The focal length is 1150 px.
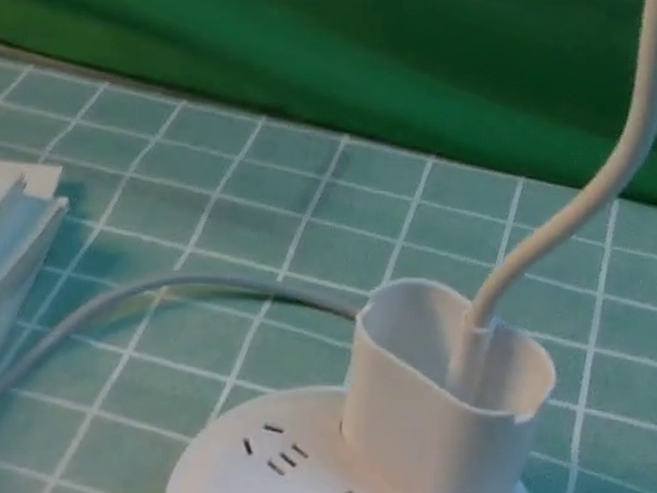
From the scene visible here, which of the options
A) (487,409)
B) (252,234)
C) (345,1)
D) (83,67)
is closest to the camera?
(487,409)

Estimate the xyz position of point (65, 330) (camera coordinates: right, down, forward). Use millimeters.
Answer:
(-114, 36, 491)

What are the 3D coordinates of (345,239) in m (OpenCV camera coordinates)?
(0.008, -0.003, 0.565)

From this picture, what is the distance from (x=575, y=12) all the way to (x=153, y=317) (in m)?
0.25

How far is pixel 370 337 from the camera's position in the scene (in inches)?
15.77

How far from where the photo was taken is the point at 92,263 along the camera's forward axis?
533 millimetres

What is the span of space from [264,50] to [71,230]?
0.15 meters

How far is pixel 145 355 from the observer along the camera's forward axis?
1.611 feet

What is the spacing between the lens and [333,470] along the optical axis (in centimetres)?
41.3

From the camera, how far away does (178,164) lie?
59.8 cm

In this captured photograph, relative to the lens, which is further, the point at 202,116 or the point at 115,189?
the point at 202,116

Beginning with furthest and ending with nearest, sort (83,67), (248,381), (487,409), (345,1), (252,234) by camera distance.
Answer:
1. (83,67)
2. (345,1)
3. (252,234)
4. (248,381)
5. (487,409)

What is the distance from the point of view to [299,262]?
0.55 metres

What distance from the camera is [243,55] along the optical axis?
61.8cm

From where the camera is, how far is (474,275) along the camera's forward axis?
0.55 metres

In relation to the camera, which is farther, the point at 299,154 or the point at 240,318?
the point at 299,154

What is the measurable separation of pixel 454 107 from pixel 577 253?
0.10 meters

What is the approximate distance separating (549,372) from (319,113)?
285mm

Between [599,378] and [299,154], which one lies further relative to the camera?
[299,154]

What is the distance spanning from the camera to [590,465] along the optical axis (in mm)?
468

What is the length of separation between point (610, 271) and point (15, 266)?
27.9 cm

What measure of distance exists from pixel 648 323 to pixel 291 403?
18.9 centimetres

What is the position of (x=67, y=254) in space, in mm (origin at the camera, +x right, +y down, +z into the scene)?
(-123, 4, 536)
